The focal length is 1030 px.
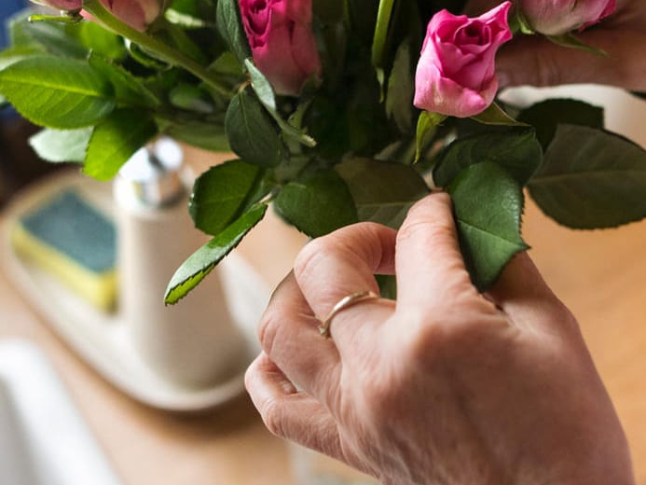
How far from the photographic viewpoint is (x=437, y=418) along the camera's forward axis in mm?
388

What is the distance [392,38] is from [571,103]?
0.31ft

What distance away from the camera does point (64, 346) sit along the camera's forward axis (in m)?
0.87

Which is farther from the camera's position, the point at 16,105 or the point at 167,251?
the point at 167,251

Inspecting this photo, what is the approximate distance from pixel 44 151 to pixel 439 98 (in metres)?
0.23

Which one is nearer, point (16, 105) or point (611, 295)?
point (16, 105)

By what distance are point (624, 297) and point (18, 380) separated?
0.49 meters

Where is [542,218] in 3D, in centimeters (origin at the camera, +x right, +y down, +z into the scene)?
(18, -2, 87)

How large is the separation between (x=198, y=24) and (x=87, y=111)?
65 millimetres

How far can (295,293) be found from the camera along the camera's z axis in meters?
0.44

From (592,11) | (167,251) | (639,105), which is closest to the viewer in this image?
(592,11)

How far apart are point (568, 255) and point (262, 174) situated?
0.48 metres

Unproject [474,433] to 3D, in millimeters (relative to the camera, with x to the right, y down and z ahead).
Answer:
(55, 70, 390)

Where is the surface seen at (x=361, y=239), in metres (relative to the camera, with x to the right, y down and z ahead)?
(0.02, 0.00, 0.43)

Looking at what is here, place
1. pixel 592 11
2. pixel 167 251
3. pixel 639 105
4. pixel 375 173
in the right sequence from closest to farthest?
pixel 592 11 → pixel 375 173 → pixel 167 251 → pixel 639 105

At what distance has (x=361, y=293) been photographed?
0.41 m

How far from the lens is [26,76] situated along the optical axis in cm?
45

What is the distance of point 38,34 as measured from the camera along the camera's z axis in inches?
19.1

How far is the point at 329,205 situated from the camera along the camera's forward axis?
0.45 m

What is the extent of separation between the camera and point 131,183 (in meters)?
0.67

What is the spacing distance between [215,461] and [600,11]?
1.63 feet

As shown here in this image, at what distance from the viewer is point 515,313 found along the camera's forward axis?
41 centimetres

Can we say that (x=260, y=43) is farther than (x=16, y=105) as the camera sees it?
No
